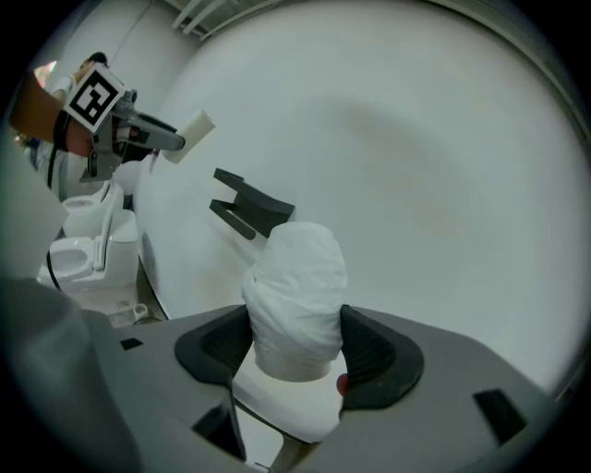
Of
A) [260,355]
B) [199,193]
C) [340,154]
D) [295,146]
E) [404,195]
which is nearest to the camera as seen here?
[260,355]

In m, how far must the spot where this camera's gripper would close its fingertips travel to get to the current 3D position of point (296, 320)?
0.036

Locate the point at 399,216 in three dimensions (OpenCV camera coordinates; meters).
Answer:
(0.183, -0.035, 0.212)

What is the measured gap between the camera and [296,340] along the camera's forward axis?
68mm

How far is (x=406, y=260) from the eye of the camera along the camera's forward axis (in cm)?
21.0

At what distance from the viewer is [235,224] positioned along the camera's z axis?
0.858 feet

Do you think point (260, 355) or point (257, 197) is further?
point (257, 197)

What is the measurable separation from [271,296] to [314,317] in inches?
1.09

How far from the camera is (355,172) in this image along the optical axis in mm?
236

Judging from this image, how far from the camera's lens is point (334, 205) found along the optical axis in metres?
0.256

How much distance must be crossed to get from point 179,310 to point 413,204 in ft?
3.444

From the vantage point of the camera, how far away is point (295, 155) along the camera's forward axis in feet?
0.914

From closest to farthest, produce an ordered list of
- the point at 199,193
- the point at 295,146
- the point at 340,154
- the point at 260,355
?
1. the point at 260,355
2. the point at 340,154
3. the point at 295,146
4. the point at 199,193

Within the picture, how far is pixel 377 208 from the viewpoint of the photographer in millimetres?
227

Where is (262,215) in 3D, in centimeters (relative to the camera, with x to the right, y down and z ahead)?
(-7.6, -4.8, 31.8)

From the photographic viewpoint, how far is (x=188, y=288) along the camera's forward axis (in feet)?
1.652

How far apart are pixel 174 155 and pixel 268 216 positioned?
0.219 meters

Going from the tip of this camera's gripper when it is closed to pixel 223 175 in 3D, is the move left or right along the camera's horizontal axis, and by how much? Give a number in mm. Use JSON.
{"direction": "left", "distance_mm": 137}

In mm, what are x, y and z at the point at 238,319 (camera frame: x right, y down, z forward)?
(-33, 49, 72)

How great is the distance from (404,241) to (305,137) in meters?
0.290

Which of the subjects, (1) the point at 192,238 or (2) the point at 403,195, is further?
(1) the point at 192,238

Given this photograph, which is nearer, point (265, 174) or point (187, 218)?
point (265, 174)

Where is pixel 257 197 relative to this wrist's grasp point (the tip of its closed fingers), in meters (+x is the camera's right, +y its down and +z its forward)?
(-0.056, -0.118, 0.114)

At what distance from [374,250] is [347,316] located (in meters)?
0.196

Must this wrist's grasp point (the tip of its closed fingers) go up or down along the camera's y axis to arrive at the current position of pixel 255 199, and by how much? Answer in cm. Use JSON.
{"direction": "up", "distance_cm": 11.5}

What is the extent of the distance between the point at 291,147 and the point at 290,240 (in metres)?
0.280

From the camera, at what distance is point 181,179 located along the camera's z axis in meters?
0.476
